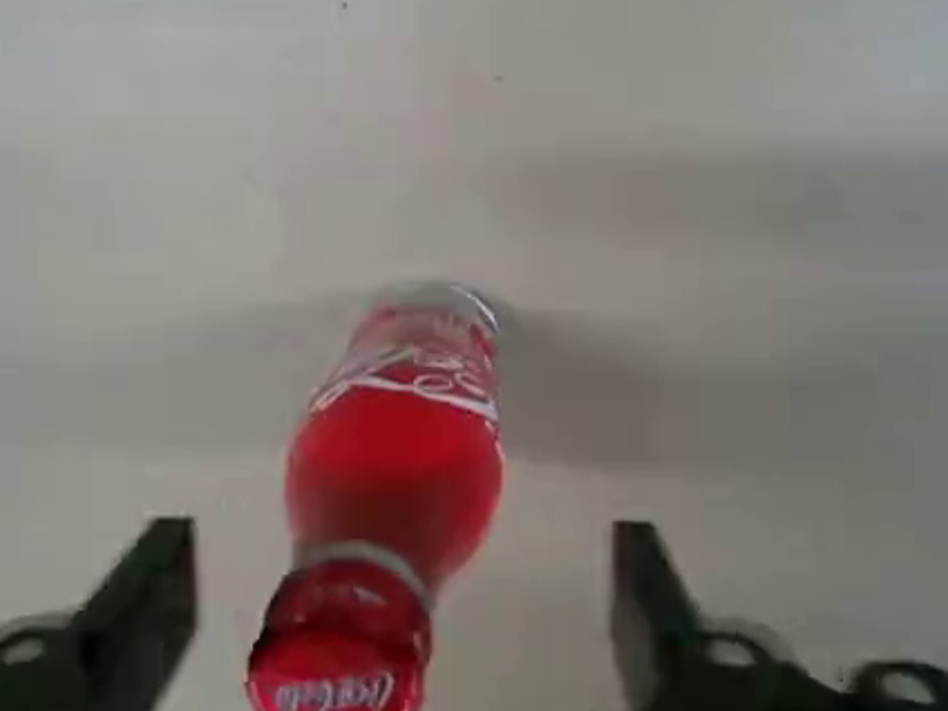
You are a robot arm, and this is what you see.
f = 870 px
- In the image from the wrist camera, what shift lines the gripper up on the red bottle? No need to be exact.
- 4 mm left and 6 mm up
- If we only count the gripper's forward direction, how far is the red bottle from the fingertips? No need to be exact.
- 25 mm
